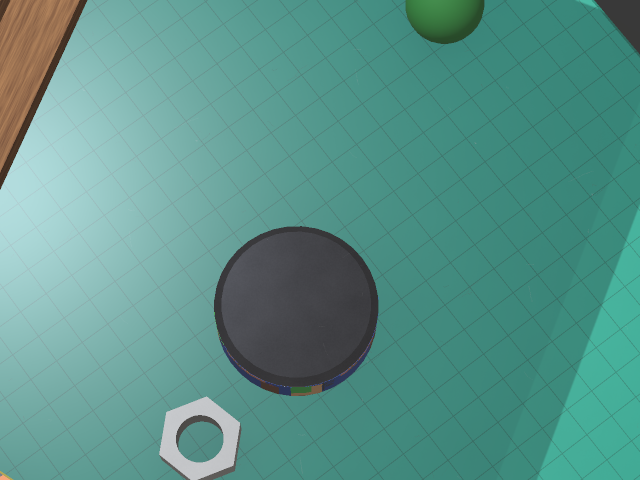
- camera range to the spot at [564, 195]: 107.0 cm
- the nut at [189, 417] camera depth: 101.8 cm
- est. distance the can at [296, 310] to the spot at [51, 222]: 14.8 cm
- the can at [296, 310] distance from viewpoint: 101.7 cm
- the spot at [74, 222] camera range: 106.5 cm
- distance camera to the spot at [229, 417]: 101.8 cm
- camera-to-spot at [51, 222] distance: 106.5 cm
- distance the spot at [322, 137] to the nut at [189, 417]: 17.3 cm
